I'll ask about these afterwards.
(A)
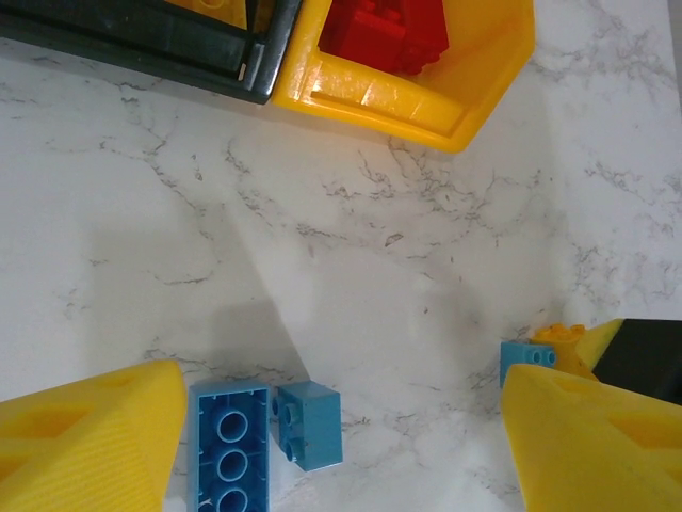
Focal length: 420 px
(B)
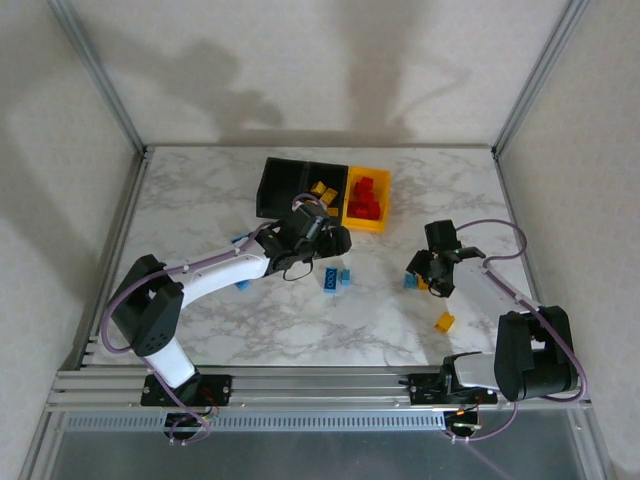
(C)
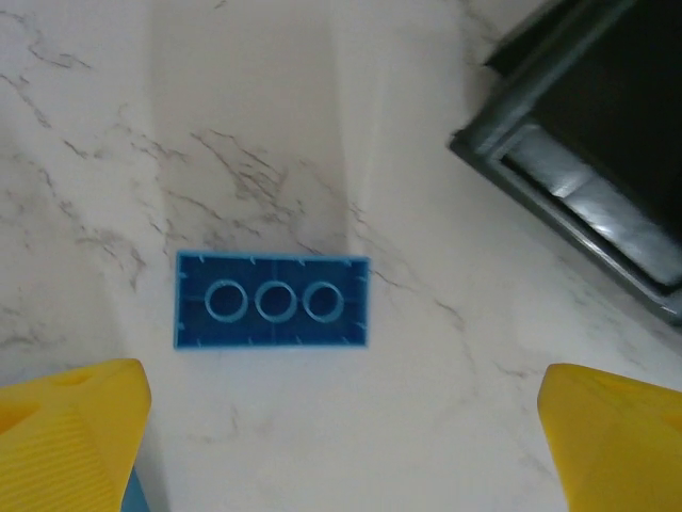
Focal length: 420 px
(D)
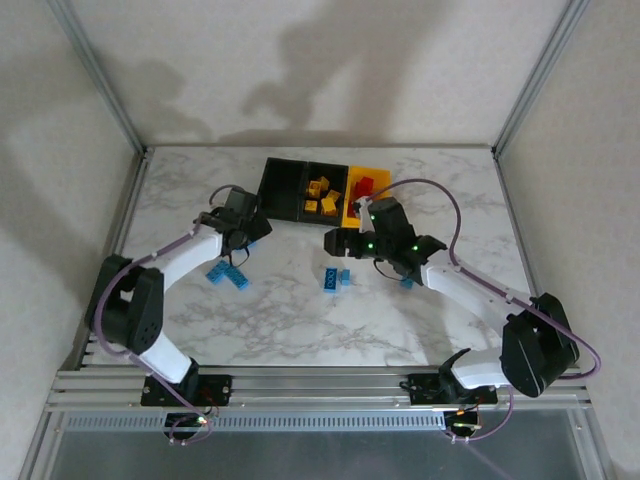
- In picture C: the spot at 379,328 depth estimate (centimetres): 17.0
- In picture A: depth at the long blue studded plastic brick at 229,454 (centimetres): 18.0
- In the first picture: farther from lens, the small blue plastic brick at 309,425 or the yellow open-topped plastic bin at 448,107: yellow open-topped plastic bin
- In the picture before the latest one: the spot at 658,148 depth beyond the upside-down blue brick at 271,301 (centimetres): 5.9
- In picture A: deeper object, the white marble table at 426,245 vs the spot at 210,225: white marble table at 426,245
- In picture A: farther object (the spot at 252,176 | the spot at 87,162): spot at 252,176
